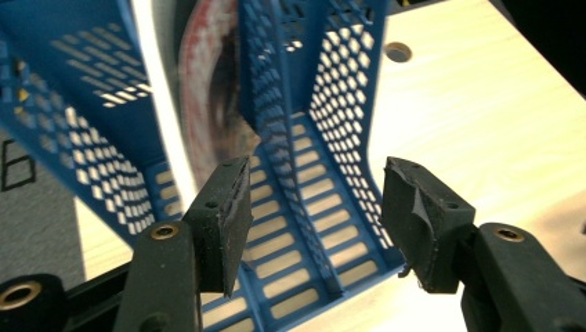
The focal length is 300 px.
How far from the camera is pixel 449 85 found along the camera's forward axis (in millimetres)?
510

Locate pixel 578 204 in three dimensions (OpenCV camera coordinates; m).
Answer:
(0.412, 0.054, 0.430)

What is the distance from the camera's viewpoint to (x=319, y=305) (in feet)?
1.165

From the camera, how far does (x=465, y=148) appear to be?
45.9 centimetres

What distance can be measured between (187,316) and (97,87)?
297 mm

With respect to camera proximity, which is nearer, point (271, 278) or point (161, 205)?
point (271, 278)

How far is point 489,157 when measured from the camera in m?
0.455

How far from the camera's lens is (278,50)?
0.681ft

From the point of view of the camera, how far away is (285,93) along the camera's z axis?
23.0 centimetres

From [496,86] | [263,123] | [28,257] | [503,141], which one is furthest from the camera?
[28,257]

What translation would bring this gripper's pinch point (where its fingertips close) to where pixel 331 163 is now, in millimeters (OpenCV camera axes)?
(46, -11, 323)

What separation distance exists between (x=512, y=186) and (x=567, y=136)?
0.482ft

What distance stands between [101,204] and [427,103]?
473 mm

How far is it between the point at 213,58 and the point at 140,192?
0.212 m

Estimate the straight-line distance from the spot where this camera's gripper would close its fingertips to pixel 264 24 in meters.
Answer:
0.150

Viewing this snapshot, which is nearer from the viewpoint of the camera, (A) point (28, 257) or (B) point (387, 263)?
(B) point (387, 263)

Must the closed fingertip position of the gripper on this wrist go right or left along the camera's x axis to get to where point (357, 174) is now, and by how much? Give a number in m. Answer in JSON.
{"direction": "right", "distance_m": 0.070}

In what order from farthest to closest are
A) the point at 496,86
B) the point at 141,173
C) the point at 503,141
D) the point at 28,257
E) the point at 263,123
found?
1. the point at 28,257
2. the point at 496,86
3. the point at 503,141
4. the point at 141,173
5. the point at 263,123

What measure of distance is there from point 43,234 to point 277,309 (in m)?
1.021

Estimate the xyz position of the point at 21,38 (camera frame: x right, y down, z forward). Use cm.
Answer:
(-19.3, -9.1, 21.3)

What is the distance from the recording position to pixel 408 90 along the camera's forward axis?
1.646 ft

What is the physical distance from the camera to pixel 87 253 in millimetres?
375

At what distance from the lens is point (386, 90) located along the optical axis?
50.0 centimetres

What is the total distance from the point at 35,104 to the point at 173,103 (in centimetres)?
12.4

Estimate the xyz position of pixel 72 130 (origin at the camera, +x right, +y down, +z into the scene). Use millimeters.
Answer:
(-180, -29, 243)

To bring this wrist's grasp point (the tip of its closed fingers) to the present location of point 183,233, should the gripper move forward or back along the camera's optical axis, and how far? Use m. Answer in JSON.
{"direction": "back", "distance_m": 0.044}

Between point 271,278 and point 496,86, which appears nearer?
point 271,278
